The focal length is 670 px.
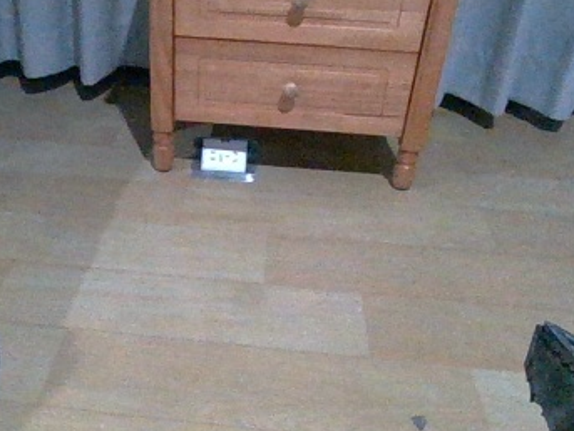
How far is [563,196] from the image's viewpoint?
1232 millimetres

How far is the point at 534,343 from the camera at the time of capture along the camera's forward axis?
10.6 centimetres

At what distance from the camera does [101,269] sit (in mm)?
928

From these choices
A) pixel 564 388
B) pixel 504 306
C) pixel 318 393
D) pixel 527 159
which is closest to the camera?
pixel 564 388

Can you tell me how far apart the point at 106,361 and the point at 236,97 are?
1.573ft

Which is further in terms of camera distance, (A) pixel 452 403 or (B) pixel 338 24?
(B) pixel 338 24

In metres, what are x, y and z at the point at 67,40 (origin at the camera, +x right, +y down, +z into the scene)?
(-0.446, -0.357, 1.312)

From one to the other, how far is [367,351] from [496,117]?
2.737 feet

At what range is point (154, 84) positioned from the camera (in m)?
1.043

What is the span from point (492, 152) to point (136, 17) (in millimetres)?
746

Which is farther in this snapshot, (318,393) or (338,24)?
(338,24)

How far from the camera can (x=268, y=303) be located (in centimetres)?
90.9

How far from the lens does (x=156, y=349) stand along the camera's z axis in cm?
80.8

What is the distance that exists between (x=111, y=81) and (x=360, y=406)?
40.40 inches

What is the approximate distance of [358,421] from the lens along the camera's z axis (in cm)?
75.2

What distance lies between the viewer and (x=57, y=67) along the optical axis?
52.11 inches

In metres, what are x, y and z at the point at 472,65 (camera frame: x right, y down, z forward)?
(0.362, -0.296, 1.367)

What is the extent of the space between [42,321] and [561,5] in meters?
1.084

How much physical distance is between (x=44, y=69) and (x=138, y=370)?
2.584 ft

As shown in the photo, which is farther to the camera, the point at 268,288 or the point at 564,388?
the point at 268,288

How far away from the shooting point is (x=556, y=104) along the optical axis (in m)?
1.386

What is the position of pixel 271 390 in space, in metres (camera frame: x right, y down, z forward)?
(-0.019, 0.201, 0.775)

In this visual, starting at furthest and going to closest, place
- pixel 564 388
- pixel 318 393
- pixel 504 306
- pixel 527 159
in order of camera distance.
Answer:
1. pixel 527 159
2. pixel 504 306
3. pixel 318 393
4. pixel 564 388
